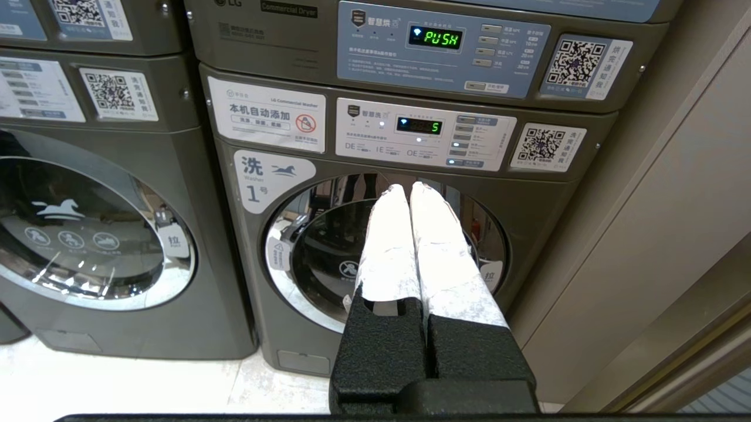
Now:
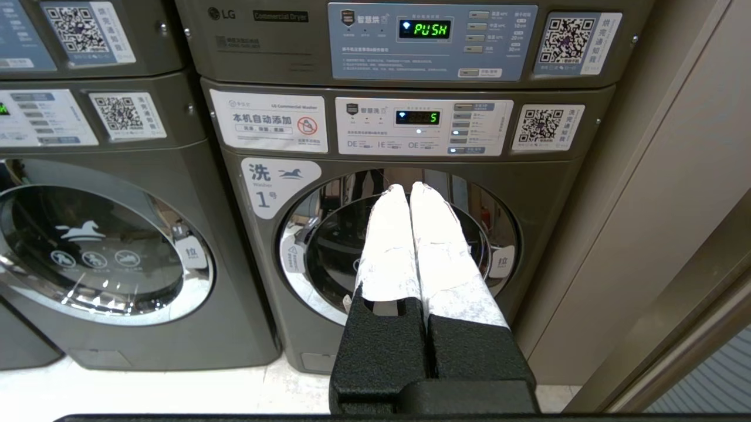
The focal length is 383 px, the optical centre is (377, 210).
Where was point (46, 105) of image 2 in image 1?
[32, 75]
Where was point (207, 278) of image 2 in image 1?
[188, 267]
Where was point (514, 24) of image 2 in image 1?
[526, 41]
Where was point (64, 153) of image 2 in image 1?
[48, 127]
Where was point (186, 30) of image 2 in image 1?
[189, 13]
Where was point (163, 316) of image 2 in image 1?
[138, 302]
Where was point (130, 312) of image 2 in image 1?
[104, 295]
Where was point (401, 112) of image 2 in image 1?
[403, 119]
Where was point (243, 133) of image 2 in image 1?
[238, 124]
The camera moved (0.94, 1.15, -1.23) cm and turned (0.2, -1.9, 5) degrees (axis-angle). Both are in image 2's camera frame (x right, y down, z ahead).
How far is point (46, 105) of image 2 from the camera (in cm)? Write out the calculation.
Same point in image 1: (32, 75)
Lens distortion: small
Corrected for the turn = (32, 75) rotated by (-0.2, 1.9, -5) degrees = (45, 109)
Parallax in y = 109 - 105 = 4 px, too small to triangulate
Estimated depth ≈ 62.0 cm
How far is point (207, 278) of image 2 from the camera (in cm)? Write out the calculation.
Same point in image 1: (188, 267)
Lens distortion: small
Corrected for the turn = (188, 267) rotated by (-0.2, 1.9, -5) degrees = (209, 283)
Parallax in y = 283 - 278 = 5 px, too small to triangulate
Estimated depth ≈ 92.9 cm
